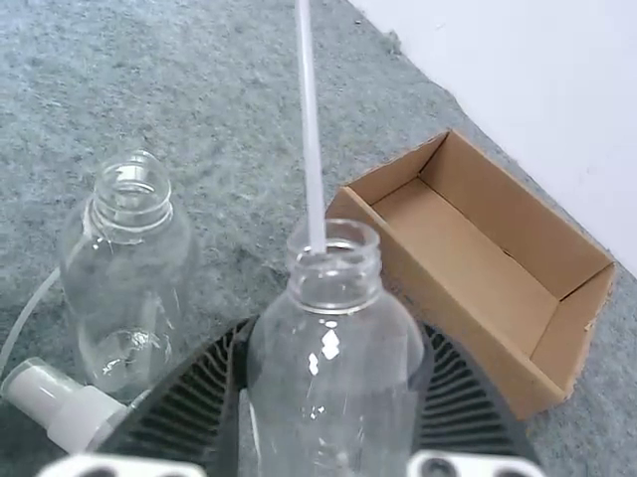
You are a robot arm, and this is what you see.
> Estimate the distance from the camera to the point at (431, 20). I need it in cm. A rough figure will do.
48 cm
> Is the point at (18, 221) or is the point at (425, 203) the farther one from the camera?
the point at (425, 203)
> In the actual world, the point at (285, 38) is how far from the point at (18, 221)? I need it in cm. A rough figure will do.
28 cm
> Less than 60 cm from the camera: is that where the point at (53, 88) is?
yep
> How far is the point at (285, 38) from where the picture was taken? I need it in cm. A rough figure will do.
40 cm
